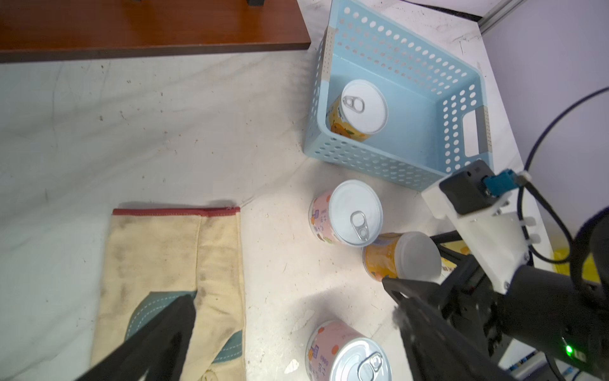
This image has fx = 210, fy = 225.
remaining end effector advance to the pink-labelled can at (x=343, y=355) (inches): 2
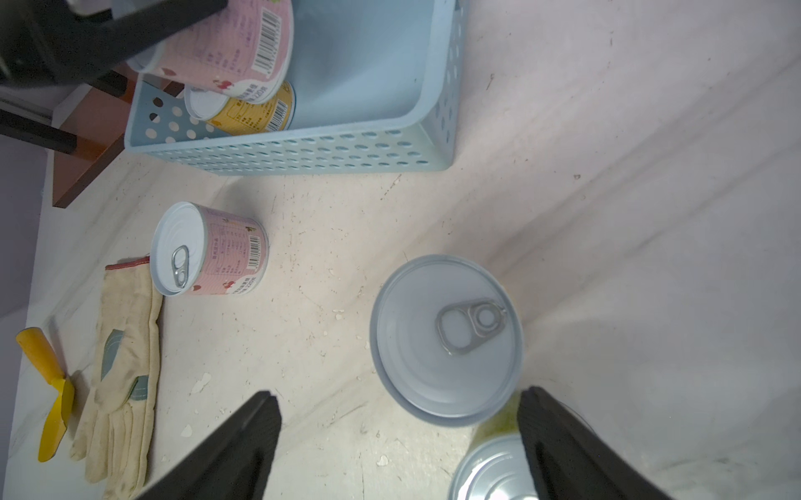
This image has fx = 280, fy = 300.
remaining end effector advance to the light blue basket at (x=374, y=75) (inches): 9
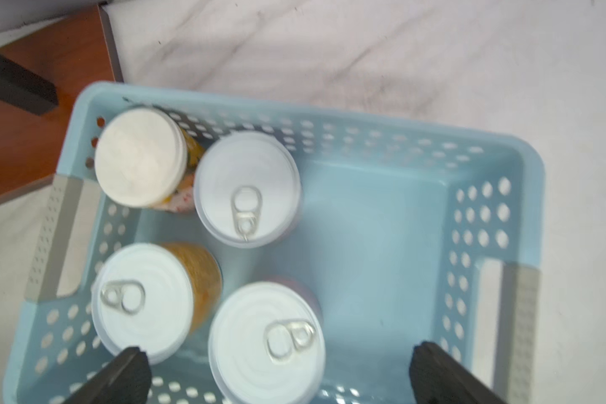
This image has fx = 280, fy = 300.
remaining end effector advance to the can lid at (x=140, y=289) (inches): 4
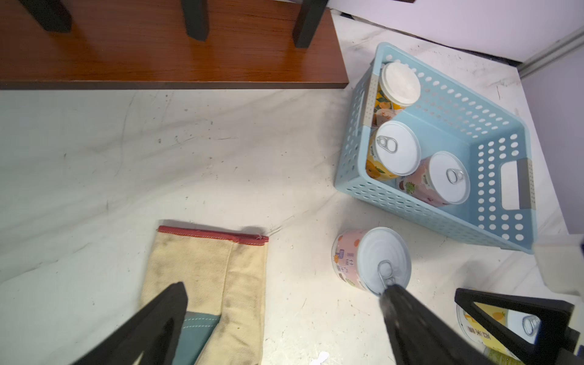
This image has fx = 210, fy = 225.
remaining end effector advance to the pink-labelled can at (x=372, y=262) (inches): 4
